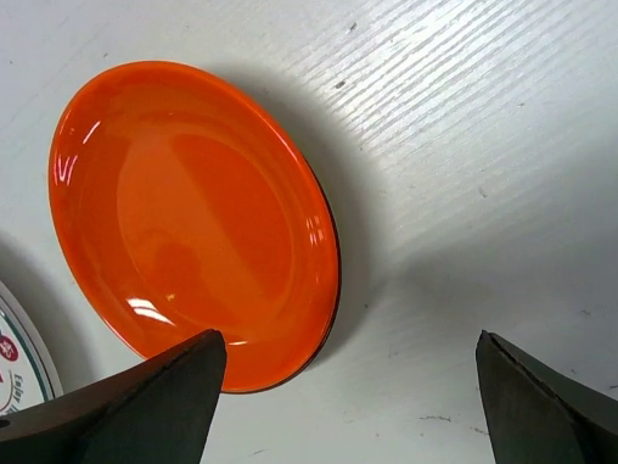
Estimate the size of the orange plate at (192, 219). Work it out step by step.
Real size ≈ 14.7 cm
Edges: (101, 74), (287, 378)
Size in pixels = √((287 − 101)² + (378 − 74)²) = 356 px
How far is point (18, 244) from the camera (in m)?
0.28
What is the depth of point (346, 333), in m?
0.24
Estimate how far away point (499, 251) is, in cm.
20.0
